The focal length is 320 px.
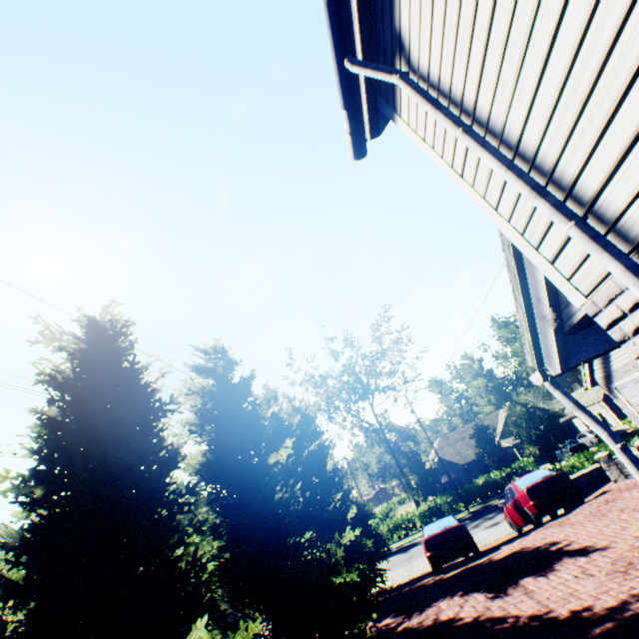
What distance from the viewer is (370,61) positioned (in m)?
3.53

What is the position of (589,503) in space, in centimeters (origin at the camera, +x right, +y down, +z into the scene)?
(872, 595, 1031)

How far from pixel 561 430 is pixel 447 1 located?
90.4 feet

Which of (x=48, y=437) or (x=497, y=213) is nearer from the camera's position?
(x=497, y=213)

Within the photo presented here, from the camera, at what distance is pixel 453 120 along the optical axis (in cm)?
260

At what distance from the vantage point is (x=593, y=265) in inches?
82.4

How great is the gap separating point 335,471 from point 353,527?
10.3 feet

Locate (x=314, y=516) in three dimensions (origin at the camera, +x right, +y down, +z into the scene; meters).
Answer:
(-0.24, 8.71, 14.12)

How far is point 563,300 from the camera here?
2.78 m

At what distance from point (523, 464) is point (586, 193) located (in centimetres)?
3874

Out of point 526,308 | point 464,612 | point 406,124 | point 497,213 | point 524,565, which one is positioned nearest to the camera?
point 497,213

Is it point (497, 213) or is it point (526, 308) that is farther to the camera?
point (526, 308)

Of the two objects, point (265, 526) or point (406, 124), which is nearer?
point (406, 124)

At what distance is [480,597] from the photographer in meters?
7.38

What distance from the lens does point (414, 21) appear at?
8.71 feet

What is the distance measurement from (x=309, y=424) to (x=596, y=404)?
4361 centimetres

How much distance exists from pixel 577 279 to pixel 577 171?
757mm

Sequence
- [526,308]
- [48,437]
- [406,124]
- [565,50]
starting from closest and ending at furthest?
[565,50]
[526,308]
[406,124]
[48,437]

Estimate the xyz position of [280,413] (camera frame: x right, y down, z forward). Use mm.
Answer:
(-2160, 5168, 17500)

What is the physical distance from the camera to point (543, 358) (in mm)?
3266

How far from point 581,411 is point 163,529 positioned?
5.89 meters

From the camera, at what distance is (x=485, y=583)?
26.2 ft

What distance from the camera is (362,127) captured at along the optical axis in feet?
13.5
